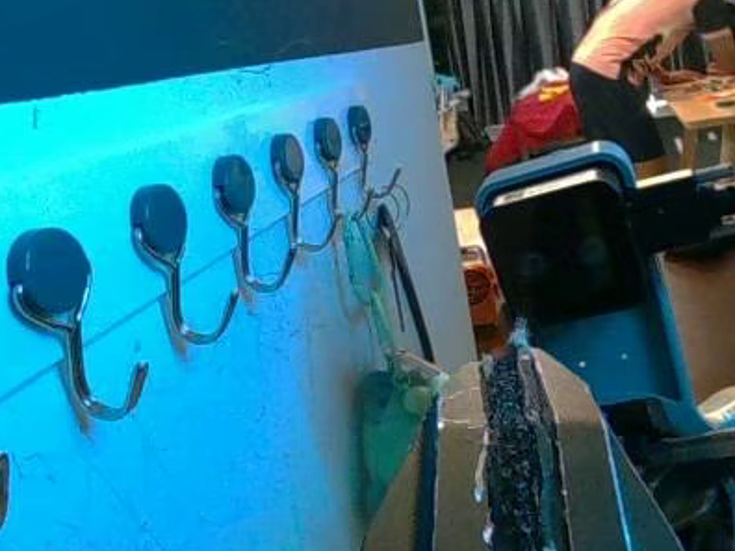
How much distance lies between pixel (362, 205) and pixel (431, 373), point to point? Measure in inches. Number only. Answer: 3
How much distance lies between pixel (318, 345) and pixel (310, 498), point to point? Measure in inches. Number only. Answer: 2
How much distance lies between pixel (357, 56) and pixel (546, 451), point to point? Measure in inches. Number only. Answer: 13
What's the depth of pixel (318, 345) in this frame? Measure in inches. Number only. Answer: 12
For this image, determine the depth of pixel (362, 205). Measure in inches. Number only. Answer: 14
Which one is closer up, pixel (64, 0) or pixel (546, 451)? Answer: pixel (546, 451)
